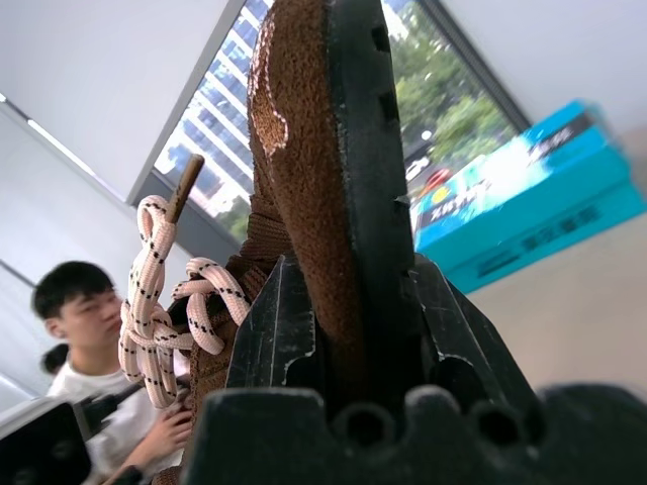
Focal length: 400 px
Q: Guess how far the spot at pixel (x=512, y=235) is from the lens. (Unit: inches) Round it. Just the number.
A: 17
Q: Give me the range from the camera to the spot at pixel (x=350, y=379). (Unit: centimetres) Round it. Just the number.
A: 7
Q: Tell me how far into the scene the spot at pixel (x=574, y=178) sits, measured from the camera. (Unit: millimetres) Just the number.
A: 378
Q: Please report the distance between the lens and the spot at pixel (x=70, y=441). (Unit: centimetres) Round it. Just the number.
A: 17
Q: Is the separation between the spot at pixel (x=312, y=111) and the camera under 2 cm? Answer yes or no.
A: no
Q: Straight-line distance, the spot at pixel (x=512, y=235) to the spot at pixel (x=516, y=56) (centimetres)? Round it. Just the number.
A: 38
